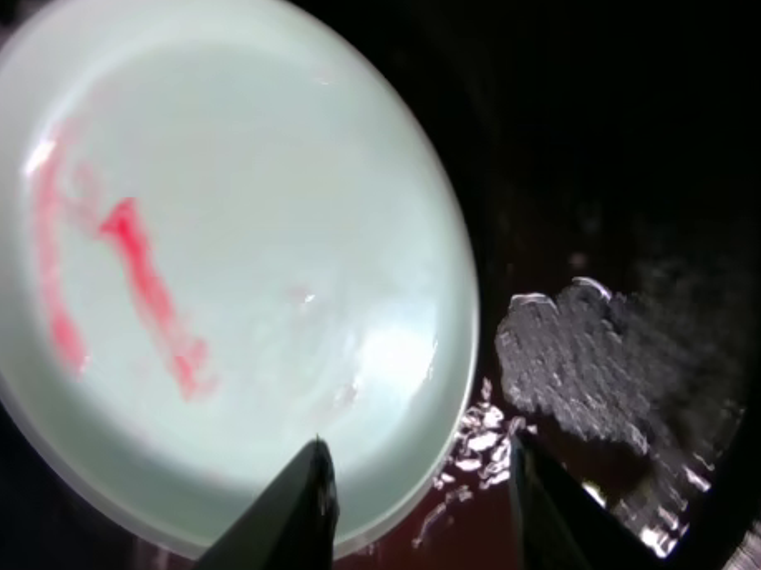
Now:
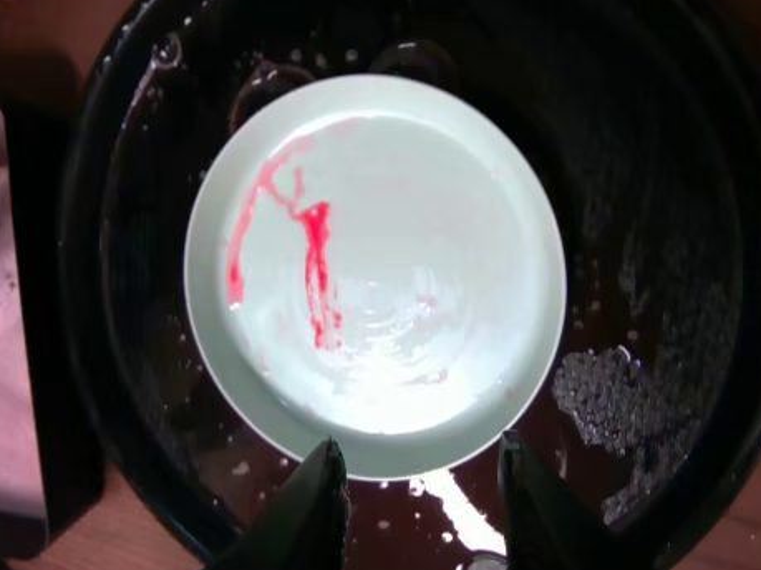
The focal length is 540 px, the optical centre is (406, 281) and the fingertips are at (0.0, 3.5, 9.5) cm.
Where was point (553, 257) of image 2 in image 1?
[437, 172]
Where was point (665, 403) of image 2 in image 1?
[674, 343]
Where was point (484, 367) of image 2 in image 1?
[403, 359]
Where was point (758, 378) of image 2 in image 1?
out of view
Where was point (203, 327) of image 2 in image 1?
[45, 414]
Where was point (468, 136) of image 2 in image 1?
[266, 32]
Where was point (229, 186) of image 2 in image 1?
[6, 218]
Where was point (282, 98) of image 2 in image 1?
[6, 68]
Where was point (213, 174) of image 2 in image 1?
out of view
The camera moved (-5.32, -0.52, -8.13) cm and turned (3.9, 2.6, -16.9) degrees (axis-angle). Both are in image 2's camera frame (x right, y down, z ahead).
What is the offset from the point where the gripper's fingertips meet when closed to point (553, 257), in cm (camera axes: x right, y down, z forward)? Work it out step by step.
Same point in image 1: (437, 172)
Lens distortion: small
Without the rotation = (437, 172) rotated by (-3.9, -2.6, 16.9) degrees = (437, 219)
Parallax in x = 437 - 553 = -116 px
Pixels from centre = 437 - 406 = 31 px
Depth = (focal length × move right - pixels from centre × move ahead) / parallax = (540 × (-5.32) - 31 × (-8.13)) / (-116) = (-2872.8 - (-252.03)) / (-116) = -2620.77 / (-116) = 22.6 cm
Right of the camera = (x - centre x) × depth / focal length = (553 - 406) × 22.6 / 540 = 6.2 cm
Down from the camera = (y - centre y) × depth / focal length = (257 - 281) × 22.6 / 540 = -1.0 cm
From the fingertips = (right, down, depth) - fingertips = (6.2, -1.0, 22.6) - (0.0, 3.5, 9.5) = (6.2, -4.5, 13.1) cm
Is that point where the fingertips would close? no
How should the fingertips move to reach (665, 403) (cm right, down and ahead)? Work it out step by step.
Same point in image 1: (674, 343)
Lens distortion: small
Without the rotation = (674, 343) rotated by (-3.9, -2.6, 16.9) degrees = (614, 450)
Parallax in x = 614 - 665 = -51 px
Pixels from centre = 614 - 406 = 208 px
Depth = (focal length × move right - pixels from centre × move ahead) / parallax = (540 × (-5.32) - 208 × (-8.13)) / (-51) = (-2872.8 - (-1691.04)) / (-51) = -1181.76 / (-51) = 23.2 cm
Right of the camera = (x - centre x) × depth / focal length = (665 - 406) × 23.2 / 540 = 11.1 cm
Down from the camera = (y - centre y) × depth / focal length = (403 - 281) × 23.2 / 540 = 5.2 cm
From the fingertips = (right, down, depth) - fingertips = (11.1, 5.2, 23.2) - (0.0, 3.5, 9.5) = (11.1, 1.7, 13.7) cm
Is that point where the fingertips would close? no
